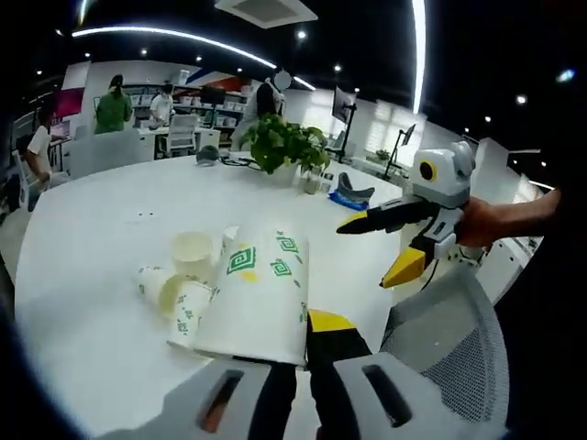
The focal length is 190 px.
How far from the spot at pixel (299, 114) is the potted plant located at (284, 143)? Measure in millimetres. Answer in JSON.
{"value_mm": 5469}
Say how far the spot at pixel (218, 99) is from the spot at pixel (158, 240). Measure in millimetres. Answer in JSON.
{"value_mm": 3969}
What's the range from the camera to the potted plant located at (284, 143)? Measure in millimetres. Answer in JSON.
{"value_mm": 734}
